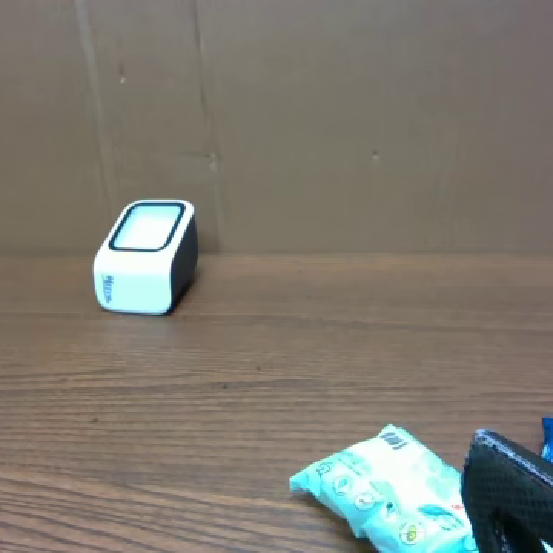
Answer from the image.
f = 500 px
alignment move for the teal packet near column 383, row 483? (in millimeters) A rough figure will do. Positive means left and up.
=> -86, -138
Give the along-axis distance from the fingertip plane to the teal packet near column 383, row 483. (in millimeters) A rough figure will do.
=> 122
